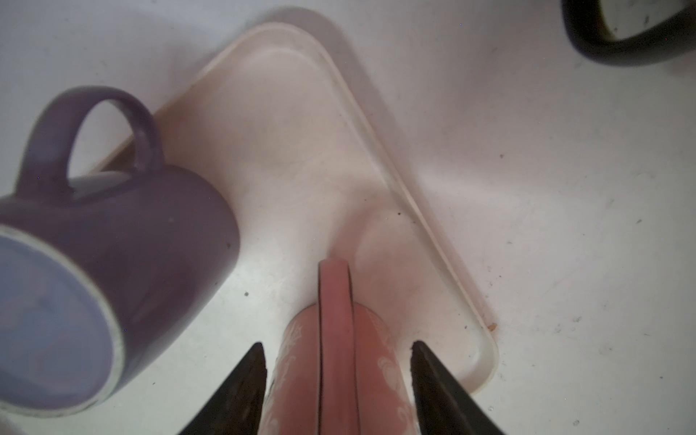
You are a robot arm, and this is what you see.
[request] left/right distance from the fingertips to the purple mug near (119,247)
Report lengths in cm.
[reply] Roughly 7.4 cm to the left.
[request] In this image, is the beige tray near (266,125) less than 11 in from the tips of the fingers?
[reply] Yes.
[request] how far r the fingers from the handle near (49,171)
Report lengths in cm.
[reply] Something like 11.8 cm.
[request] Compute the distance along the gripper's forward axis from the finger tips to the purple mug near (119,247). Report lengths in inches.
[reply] Approximately 0.5 in.
